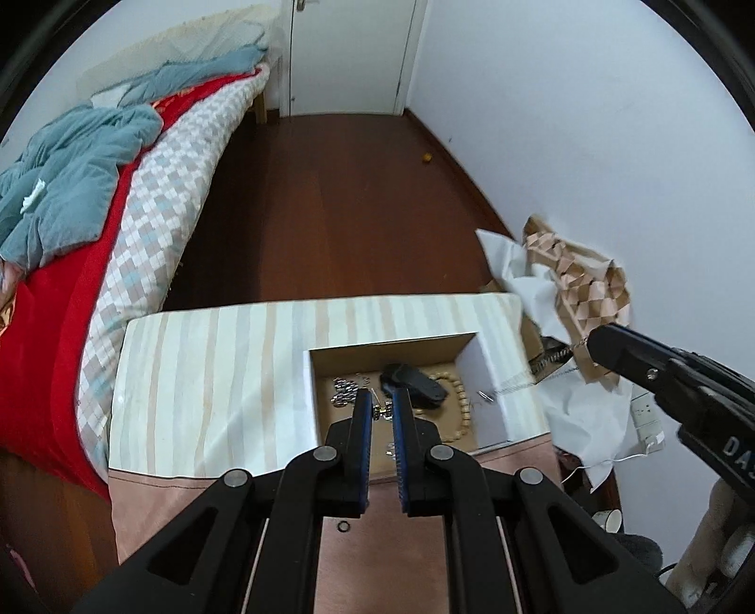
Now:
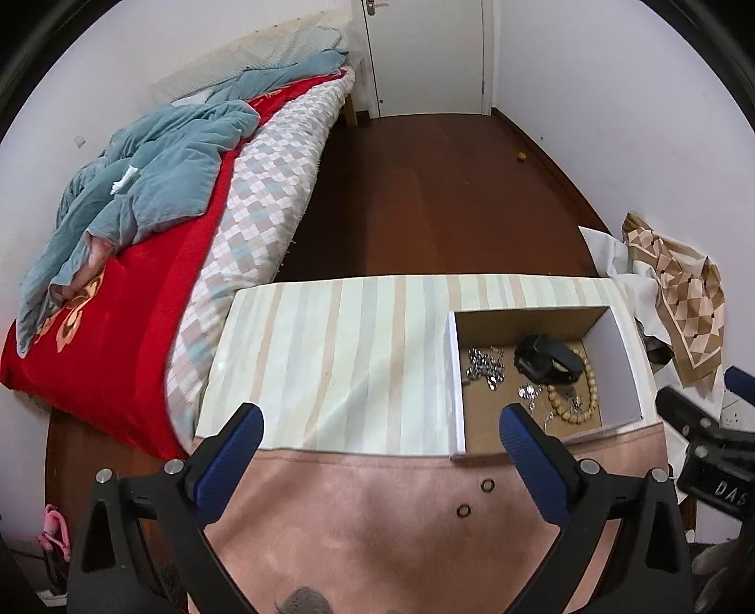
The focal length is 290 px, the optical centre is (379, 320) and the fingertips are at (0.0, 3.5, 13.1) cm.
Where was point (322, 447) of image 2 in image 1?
[210, 474]
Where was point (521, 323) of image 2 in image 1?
[380, 353]
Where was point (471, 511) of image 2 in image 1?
[351, 526]
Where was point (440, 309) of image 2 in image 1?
[306, 336]
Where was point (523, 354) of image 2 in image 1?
[387, 380]
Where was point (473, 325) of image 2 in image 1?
[329, 359]
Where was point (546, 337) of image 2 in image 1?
[407, 366]
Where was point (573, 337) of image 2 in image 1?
[443, 360]
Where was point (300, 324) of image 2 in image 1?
[183, 355]
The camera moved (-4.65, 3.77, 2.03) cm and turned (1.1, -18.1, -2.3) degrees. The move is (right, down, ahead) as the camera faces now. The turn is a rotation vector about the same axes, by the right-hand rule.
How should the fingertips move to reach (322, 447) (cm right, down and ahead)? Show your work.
Same point in image 1: (210, 474)
Lens distortion: too large to triangulate
Depth ≈ 25.4 cm
Right of the camera ≈ -5.5 cm
Down from the camera ≈ 12.1 cm
From the fingertips = (right, down, depth) - fingertips = (-5.5, 12.1, 25.4) - (0.0, 3.5, 13.1) = (-5.5, 8.6, 12.3) cm
Is that point where the fingertips would close? no
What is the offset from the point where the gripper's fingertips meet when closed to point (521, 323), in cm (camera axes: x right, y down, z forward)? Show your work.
Same point in image 1: (380, 353)
Lens distortion: too large to triangulate
Depth ≈ 25.4 cm
Right of the camera ≈ 13.5 cm
Down from the camera ≈ 0.2 cm
From the fingertips = (right, down, depth) - fingertips = (13.5, 0.2, 25.4) - (0.0, 3.5, 13.1) = (13.5, -3.3, 12.3) cm
Is that point where the fingertips would close? no
